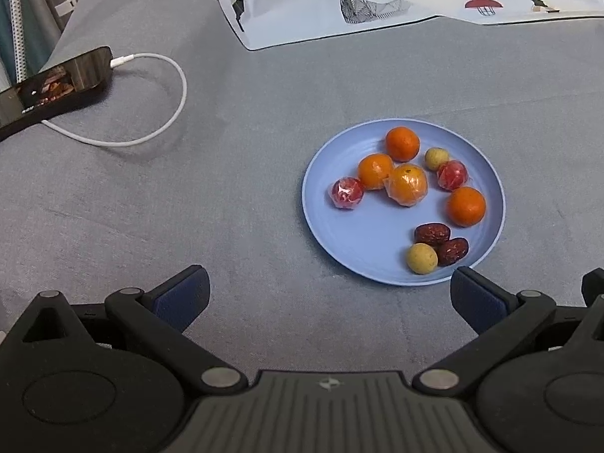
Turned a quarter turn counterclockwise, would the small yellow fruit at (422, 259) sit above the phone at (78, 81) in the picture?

yes

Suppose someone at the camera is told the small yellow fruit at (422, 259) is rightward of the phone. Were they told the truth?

yes

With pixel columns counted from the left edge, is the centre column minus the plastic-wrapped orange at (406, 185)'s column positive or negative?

negative

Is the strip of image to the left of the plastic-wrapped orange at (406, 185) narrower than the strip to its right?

no

